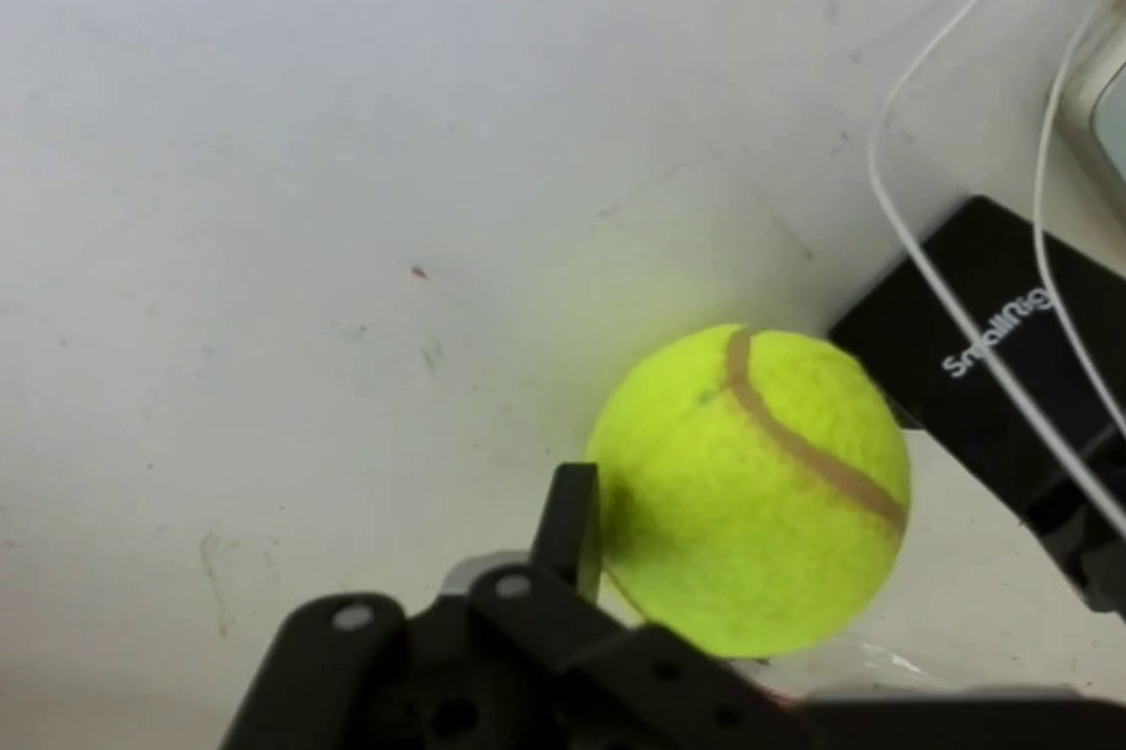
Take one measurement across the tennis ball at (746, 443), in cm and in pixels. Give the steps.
True size ~ 6.2 cm
Opposite edges: (730, 325), (775, 654)
Size in the image = sqrt((775 - 730)**2 + (654 - 325)**2) = 332 px
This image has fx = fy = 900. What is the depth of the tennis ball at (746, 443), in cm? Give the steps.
Distance = focal length * true size / size in the image = 900 * 6.2 / 332 = 16.8 cm
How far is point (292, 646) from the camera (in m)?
0.10
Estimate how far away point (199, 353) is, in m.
0.14
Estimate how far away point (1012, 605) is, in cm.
33.0
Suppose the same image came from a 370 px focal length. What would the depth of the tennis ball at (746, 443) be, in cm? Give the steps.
Distance = focal length * true size / size in the image = 370 * 6.2 / 332 = 6.9 cm
